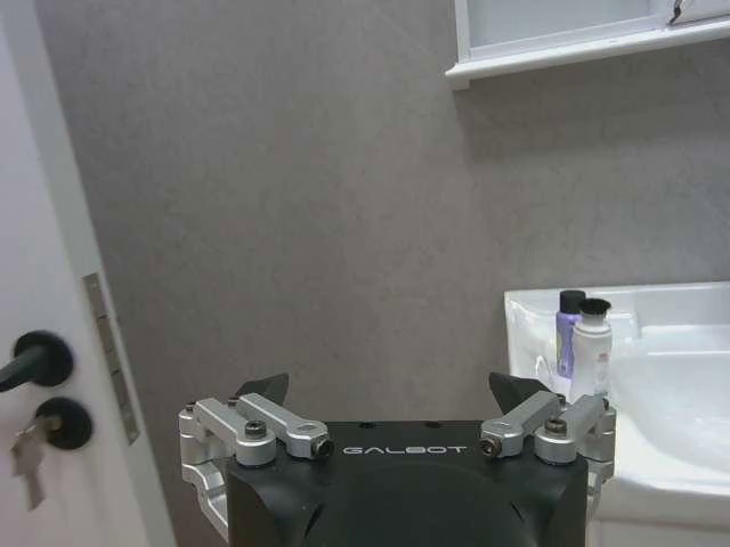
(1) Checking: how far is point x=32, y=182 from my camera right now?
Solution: 334 mm
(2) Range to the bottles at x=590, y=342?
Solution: 515 mm
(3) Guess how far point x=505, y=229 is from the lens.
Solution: 789 mm
